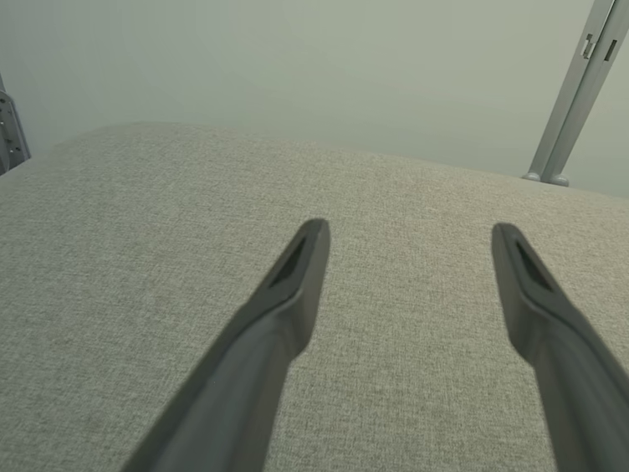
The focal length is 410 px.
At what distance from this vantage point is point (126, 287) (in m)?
0.256

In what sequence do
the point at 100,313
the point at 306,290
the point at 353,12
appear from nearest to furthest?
1. the point at 306,290
2. the point at 100,313
3. the point at 353,12

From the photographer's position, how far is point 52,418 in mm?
199

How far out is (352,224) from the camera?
0.313m

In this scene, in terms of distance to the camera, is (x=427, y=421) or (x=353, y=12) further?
(x=353, y=12)

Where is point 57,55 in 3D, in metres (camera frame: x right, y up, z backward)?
(-0.385, 0.273, -0.683)

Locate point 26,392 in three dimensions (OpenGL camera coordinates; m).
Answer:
(-0.126, -0.069, -0.208)

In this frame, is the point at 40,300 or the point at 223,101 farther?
the point at 223,101

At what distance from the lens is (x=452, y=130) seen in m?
0.675

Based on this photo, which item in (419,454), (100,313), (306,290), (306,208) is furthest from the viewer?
(306,208)

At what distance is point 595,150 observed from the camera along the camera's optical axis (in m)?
0.658

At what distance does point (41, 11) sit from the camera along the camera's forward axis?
0.646 metres

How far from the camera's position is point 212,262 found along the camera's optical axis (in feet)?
0.896

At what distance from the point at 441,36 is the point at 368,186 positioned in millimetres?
371

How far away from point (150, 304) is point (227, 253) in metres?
0.054

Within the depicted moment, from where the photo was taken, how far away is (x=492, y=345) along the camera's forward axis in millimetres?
230

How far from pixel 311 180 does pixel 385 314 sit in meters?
0.157

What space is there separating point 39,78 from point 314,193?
0.597 metres

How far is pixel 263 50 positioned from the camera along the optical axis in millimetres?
635

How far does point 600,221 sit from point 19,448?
0.423m

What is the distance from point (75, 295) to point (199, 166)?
149mm

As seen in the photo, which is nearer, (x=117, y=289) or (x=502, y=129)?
(x=117, y=289)

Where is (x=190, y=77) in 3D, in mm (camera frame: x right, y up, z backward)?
(-191, 246, -679)
